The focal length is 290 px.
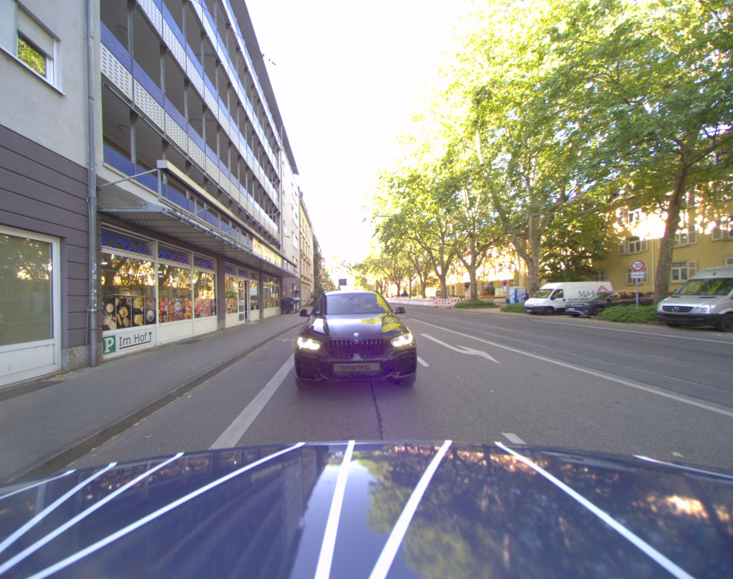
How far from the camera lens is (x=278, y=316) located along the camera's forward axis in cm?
2172

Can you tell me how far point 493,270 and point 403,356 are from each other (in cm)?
5331

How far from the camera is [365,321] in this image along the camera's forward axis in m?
5.39

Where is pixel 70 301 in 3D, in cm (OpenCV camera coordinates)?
(-548, 23, 498)

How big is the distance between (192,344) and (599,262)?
3879cm

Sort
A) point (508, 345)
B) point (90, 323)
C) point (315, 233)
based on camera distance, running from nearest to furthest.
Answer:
point (90, 323), point (508, 345), point (315, 233)

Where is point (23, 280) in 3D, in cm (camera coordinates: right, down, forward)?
(-560, -14, 435)

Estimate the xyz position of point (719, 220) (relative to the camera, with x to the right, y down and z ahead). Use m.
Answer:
(25.78, -5.01, 22.57)

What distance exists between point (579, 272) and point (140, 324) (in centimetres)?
3696

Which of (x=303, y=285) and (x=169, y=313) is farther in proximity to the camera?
(x=303, y=285)

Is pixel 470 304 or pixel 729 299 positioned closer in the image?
pixel 729 299

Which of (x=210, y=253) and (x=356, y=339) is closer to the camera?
(x=356, y=339)

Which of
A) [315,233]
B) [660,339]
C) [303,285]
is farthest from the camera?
[315,233]

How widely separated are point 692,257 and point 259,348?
33232mm

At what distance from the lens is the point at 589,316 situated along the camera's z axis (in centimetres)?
1798

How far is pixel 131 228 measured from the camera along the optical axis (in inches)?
254

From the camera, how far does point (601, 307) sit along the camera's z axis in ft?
58.8

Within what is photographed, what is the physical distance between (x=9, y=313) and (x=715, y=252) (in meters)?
36.6

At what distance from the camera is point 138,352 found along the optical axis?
22.4 ft

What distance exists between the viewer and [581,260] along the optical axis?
3249cm

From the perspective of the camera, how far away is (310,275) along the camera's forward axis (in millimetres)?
48993

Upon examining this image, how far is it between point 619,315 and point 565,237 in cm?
1734

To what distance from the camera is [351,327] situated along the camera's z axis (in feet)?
15.8
